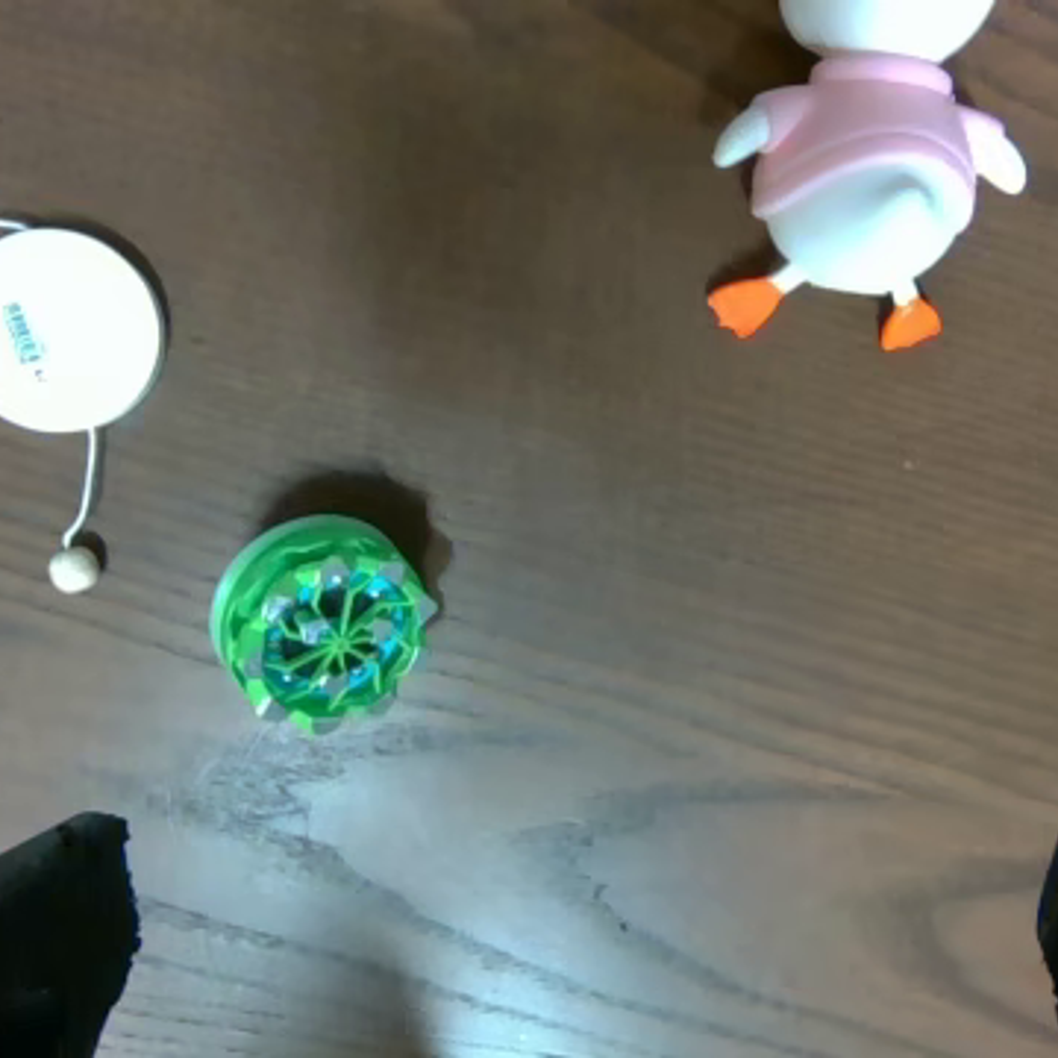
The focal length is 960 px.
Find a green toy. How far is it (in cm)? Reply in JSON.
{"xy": [321, 601], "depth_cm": 22.9}
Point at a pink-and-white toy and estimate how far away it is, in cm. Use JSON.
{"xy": [877, 151], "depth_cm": 21.9}
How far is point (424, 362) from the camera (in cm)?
25.9
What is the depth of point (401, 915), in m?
0.278
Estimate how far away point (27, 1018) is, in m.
0.083
